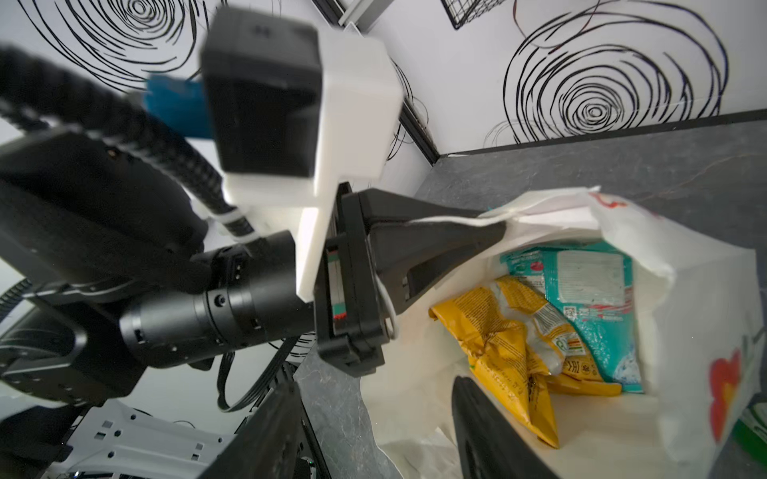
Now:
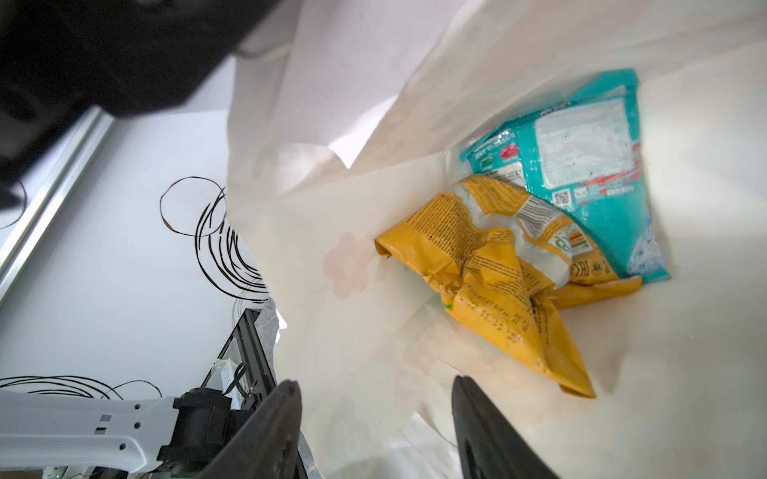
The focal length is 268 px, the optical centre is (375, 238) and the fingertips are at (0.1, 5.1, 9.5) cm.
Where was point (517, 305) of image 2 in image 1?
[517, 376]
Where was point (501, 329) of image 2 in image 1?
[504, 389]
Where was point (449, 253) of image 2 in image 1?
[478, 329]
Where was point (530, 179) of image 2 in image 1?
[549, 291]
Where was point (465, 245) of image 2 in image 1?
[491, 327]
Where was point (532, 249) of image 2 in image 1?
[539, 342]
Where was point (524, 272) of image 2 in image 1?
[528, 356]
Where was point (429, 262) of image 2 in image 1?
[463, 332]
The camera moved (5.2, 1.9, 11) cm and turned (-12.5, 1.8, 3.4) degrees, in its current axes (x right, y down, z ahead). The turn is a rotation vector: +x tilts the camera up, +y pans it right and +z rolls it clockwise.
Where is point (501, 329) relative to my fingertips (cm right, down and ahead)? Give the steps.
In image 1: (504, 389)
Lens distortion: small, but non-square pixels can throw off triangulation
Depth by eye ≈ 15.9 cm
Right of the camera ≈ 7.5 cm
Down from the camera ≈ 5.0 cm
Offset = (right, down, depth) - fingertips = (7.5, 5.0, 15.9) - (0.1, 5.1, 9.5) = (7.4, -0.1, 6.4) cm
Is that point where the fingertips would close? no
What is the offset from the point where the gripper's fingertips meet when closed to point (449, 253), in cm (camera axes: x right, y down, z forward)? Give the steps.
In image 1: (478, 329)
Lens distortion: small, but non-square pixels can throw off triangulation
Depth by eye ≈ 19.1 cm
Right of the camera = (x - centre x) * depth / focal length = (449 - 375) * 19.1 / 268 = 5.3 cm
Down from the camera = (y - centre y) * depth / focal length = (253 - 238) * 19.1 / 268 = 1.1 cm
Offset = (right, down, depth) - fingertips = (5.3, 1.1, 19.1) - (0.1, 5.1, 9.5) = (5.2, -4.0, 9.6) cm
Is that point where the fingertips would close? no
